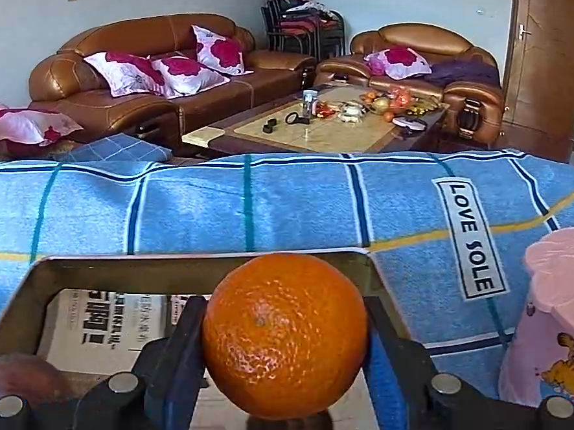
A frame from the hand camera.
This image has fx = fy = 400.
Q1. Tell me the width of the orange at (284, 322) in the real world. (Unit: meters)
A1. 0.042 m

